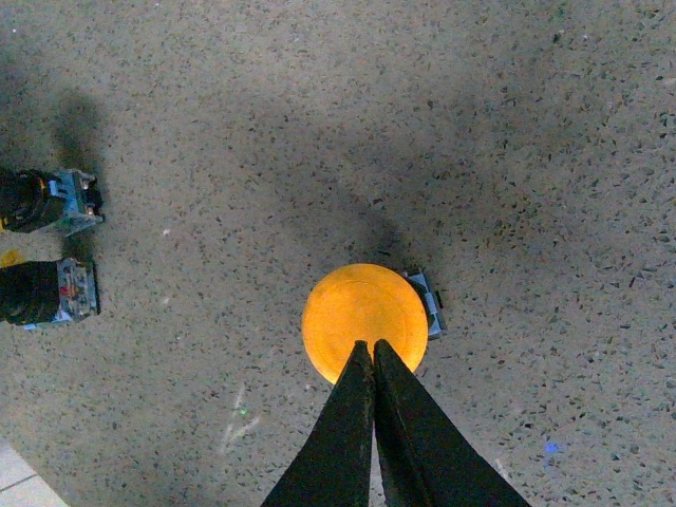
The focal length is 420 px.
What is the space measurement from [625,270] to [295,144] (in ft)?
0.49

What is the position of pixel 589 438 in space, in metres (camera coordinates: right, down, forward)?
(0.096, 0.069, 0.160)

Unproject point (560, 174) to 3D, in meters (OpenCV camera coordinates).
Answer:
(0.088, -0.033, 0.165)

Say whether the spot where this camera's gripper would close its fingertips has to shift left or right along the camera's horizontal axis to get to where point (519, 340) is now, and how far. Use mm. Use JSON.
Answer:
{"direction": "right", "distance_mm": 65}

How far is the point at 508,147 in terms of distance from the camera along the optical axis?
0.563 feet

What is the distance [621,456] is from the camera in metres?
0.16

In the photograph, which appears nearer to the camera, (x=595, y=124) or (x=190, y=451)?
(x=595, y=124)

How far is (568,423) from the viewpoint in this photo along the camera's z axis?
162 millimetres

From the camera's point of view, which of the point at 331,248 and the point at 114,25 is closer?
the point at 331,248

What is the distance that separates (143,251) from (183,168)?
0.165ft

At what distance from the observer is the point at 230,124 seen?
8.37 inches

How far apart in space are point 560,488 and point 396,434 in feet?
0.42

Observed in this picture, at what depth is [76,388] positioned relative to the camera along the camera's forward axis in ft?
0.78

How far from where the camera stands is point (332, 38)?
19.7 centimetres

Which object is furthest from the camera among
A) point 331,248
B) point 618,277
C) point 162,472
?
point 162,472

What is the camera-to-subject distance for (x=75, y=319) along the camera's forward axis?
22.1cm

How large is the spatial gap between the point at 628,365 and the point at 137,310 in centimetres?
22.9

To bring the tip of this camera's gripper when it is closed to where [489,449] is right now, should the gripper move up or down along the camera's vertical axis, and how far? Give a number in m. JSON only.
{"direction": "down", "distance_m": 0.056}

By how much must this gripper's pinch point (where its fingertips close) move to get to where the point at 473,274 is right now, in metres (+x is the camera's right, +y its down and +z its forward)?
(0.048, -0.016, 0.074)

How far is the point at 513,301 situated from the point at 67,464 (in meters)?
0.26

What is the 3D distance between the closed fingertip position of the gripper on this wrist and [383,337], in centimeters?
1.3

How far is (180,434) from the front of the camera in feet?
0.71

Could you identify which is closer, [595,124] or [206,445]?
[595,124]

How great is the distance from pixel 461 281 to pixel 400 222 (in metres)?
0.04

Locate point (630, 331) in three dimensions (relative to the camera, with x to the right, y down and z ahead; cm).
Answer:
(11.0, 2.7, 15.7)

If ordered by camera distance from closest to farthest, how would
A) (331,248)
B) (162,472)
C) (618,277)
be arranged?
(618,277) → (331,248) → (162,472)

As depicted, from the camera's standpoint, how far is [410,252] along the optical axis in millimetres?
183
